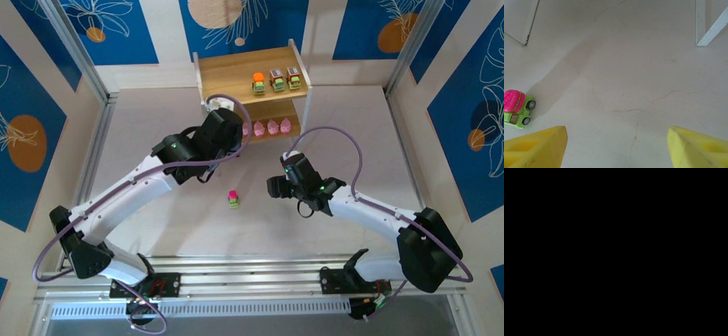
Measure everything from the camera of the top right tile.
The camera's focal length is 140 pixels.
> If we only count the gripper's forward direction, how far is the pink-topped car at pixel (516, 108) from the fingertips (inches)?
Around 3 in forward.
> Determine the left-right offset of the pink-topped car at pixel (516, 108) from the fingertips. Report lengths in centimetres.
It's 13 cm to the left.
